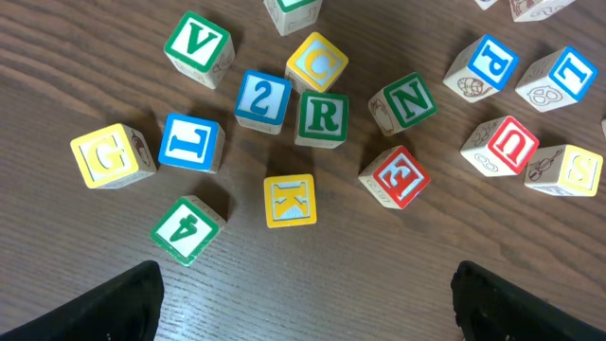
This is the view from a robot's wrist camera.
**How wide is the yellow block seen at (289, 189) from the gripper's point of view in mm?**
around 30 millimeters

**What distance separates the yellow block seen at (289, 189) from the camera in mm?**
around 185 millimeters

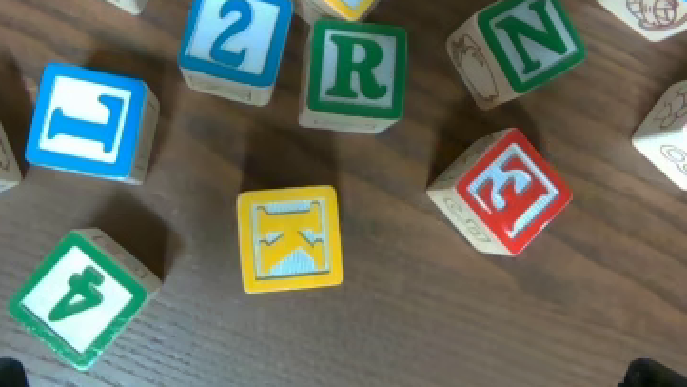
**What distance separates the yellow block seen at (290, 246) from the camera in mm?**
around 185 millimeters

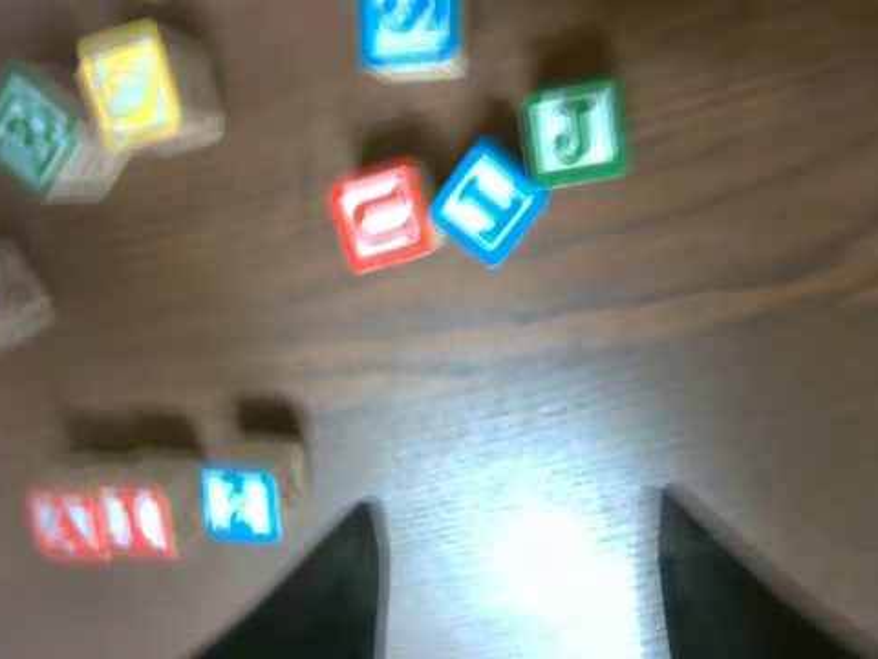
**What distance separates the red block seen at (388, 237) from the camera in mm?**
around 203 millimeters

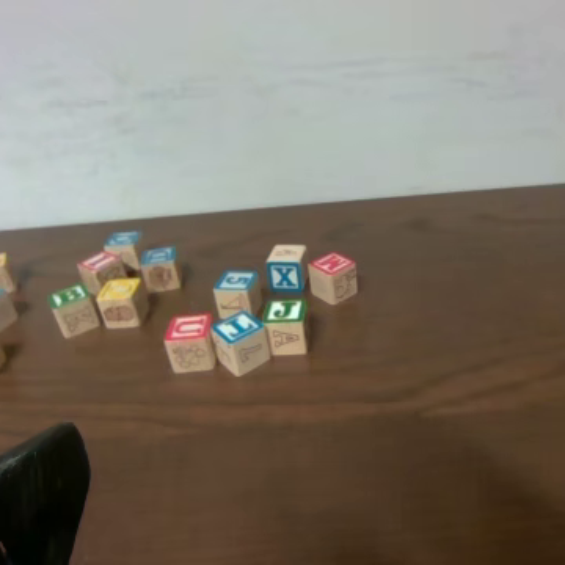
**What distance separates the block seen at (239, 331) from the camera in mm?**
around 358 millimeters

